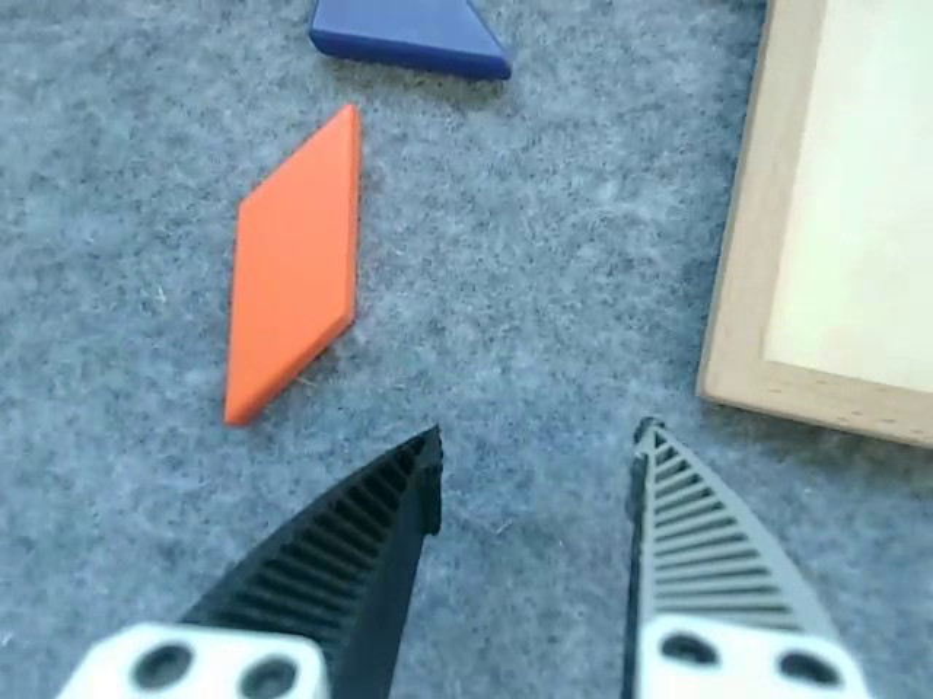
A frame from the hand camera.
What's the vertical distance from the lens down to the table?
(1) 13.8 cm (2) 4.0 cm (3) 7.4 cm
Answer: (1)
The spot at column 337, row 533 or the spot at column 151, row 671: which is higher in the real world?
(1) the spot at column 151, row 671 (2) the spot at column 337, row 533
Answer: (1)
